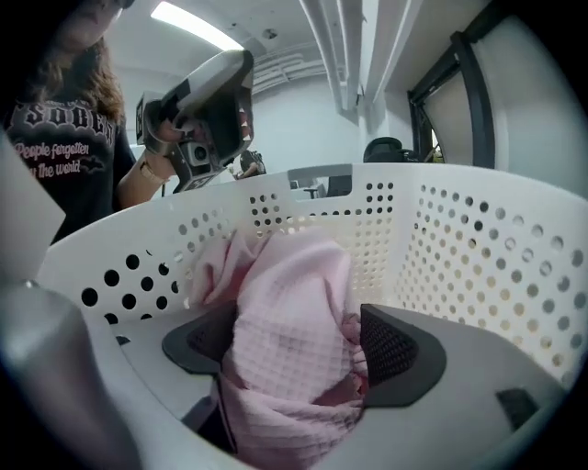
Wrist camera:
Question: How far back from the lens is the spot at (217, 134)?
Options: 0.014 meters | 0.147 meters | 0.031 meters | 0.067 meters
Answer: 0.147 meters

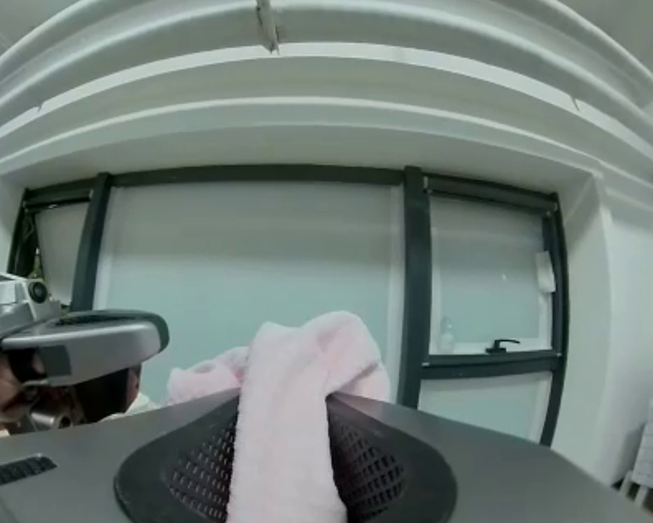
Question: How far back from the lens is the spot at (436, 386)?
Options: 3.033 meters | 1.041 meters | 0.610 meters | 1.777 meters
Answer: 1.041 meters

